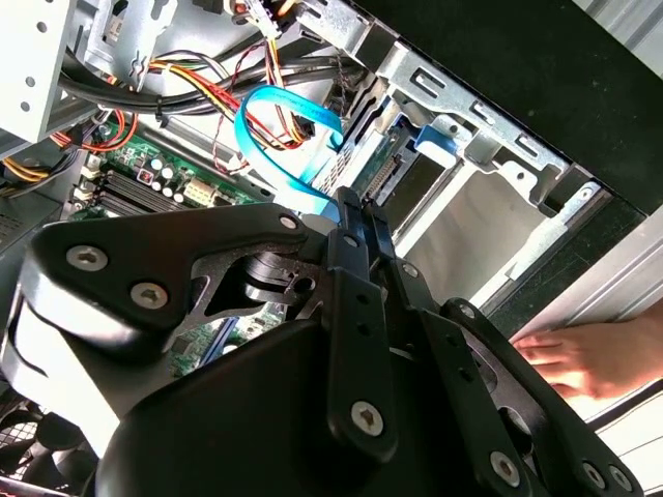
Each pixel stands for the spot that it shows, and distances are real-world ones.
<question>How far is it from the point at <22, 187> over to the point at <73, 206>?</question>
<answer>0.037 m.</answer>
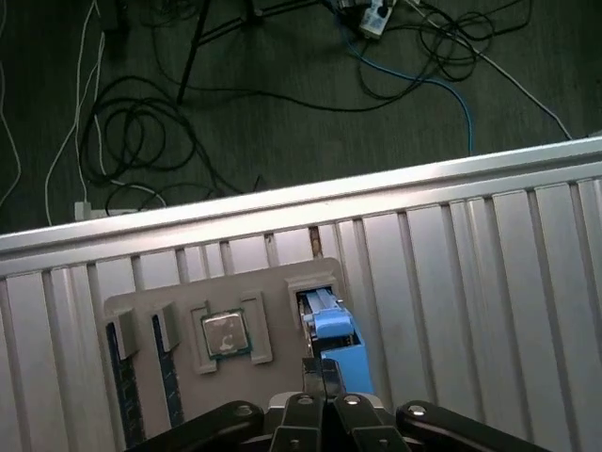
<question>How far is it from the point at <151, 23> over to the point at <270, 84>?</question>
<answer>0.431 m.</answer>
